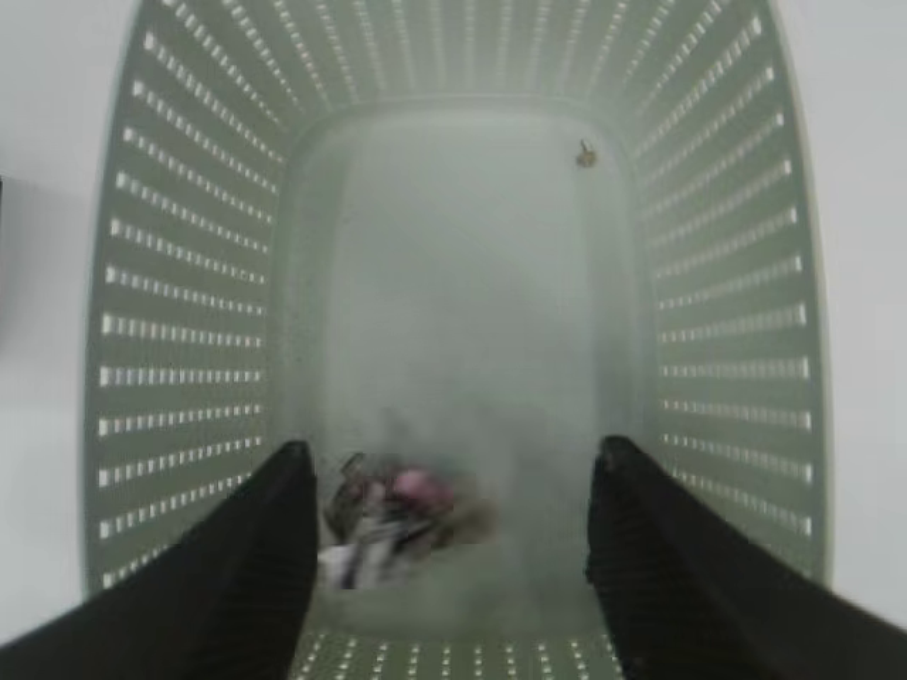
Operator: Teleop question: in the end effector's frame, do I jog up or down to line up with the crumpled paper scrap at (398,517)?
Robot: The gripper should go down.
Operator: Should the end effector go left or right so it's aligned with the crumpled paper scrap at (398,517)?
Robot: I'm going with left.
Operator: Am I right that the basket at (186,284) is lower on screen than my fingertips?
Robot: No.
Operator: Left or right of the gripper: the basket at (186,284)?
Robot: Left, that's it.
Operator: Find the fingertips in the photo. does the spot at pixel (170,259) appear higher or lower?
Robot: In the photo, the spot at pixel (170,259) appears higher than the fingertips.
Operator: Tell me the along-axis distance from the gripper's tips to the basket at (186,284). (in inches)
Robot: About 3.1 in along the axis.
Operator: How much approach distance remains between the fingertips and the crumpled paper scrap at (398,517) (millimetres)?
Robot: Looks like 72 mm.
